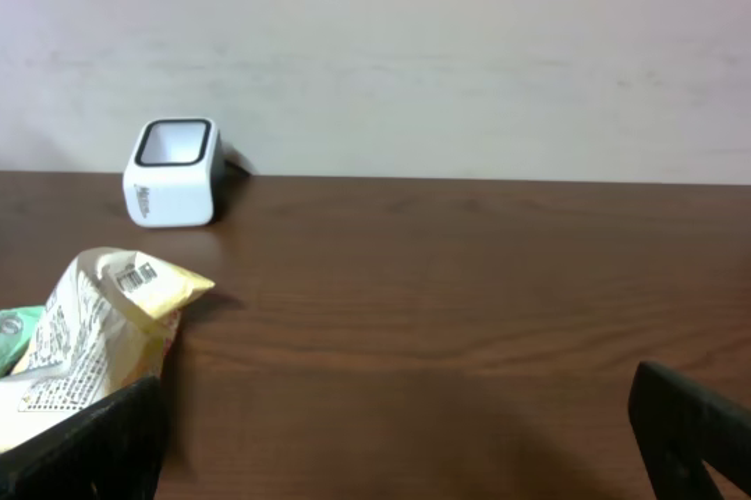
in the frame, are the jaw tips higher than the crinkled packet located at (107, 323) No
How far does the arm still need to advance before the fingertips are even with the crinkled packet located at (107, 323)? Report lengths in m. 0.138
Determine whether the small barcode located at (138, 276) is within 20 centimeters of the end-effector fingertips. No
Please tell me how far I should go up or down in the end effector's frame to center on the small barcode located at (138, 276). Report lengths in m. down: 0.079
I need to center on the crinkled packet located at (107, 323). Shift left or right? left
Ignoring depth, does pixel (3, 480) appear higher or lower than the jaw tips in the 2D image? Lower
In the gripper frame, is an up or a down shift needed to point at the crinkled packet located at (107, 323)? down
